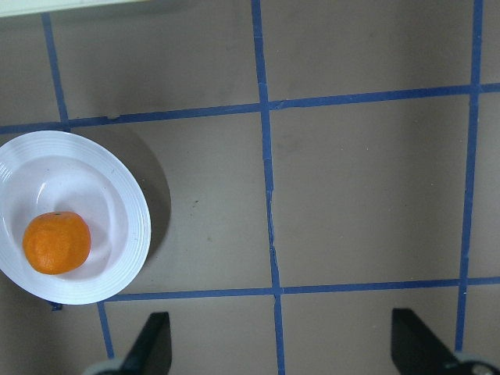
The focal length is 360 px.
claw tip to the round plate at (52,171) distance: 39.3 centimetres
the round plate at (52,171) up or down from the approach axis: up
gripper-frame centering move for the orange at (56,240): left 23.5 centimetres and down 2.5 centimetres
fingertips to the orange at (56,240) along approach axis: 25.0 centimetres
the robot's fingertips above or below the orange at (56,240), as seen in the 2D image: below
